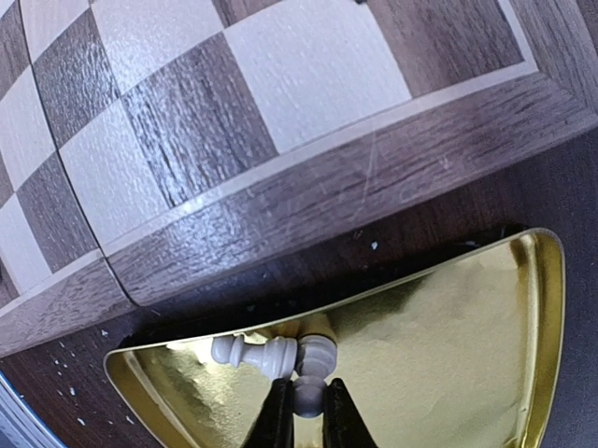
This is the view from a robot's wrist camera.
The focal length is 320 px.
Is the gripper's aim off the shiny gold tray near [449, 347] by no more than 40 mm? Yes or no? No
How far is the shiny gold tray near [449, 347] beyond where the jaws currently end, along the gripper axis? 0.014 m
